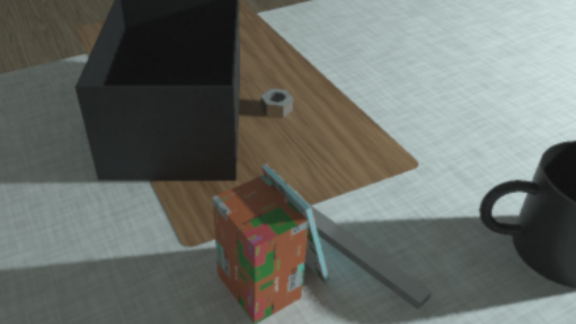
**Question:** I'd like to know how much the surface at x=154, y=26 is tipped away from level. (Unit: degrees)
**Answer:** 90°.

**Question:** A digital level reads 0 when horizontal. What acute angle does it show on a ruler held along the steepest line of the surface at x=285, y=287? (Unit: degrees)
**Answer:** 90°.

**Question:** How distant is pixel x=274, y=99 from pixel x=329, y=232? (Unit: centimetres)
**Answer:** 21.3 cm.

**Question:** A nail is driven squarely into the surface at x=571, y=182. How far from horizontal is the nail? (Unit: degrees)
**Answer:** 2°.

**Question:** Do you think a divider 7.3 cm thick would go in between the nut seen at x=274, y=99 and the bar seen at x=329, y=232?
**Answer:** Yes.

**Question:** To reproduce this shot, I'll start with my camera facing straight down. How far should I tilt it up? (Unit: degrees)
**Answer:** 49°.

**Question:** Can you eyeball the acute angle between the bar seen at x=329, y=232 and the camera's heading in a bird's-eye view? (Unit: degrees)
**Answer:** 47°.

